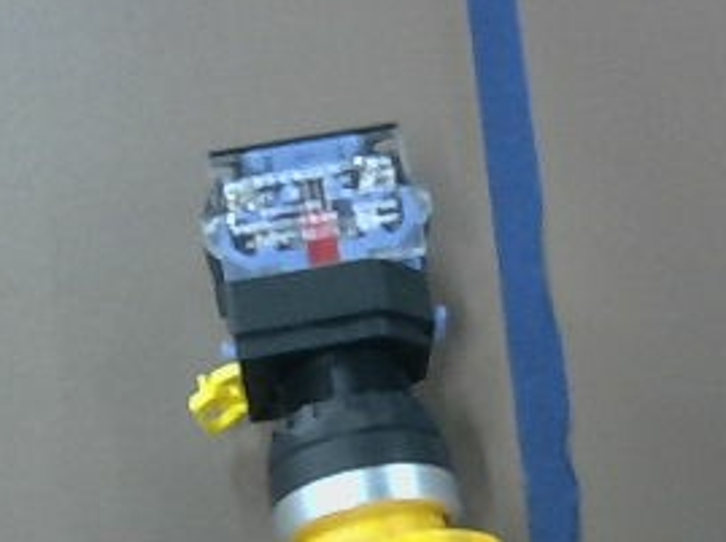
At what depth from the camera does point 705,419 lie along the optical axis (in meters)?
0.22

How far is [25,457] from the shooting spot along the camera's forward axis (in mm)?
217

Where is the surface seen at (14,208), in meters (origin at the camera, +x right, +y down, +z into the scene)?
(-0.065, -0.012, 0.238)

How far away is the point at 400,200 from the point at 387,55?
0.06 metres

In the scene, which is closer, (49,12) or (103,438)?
(103,438)

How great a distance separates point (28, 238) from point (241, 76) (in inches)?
2.04

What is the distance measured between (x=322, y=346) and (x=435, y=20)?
8.9cm

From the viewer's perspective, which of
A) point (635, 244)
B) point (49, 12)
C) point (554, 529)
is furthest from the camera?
point (49, 12)

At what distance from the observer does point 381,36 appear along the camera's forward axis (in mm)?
254

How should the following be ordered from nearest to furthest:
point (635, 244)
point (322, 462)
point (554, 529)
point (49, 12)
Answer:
point (322, 462) < point (554, 529) < point (635, 244) < point (49, 12)

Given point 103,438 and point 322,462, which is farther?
point 103,438

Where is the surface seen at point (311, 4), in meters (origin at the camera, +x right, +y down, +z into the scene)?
(-0.010, -0.052, 0.257)

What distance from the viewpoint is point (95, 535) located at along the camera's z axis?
21.1 cm

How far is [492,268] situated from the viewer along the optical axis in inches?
9.14

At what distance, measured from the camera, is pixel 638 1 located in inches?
10.11

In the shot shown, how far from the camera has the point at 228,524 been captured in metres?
0.21

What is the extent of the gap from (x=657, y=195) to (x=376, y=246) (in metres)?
0.07

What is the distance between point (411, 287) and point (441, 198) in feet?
0.14

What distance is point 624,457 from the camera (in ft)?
0.71

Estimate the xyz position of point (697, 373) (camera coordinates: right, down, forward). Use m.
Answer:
(0.059, 0.018, 0.223)

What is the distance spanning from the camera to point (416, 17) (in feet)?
0.84

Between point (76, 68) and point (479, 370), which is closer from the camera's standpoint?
point (479, 370)

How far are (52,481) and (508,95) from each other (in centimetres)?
11.2
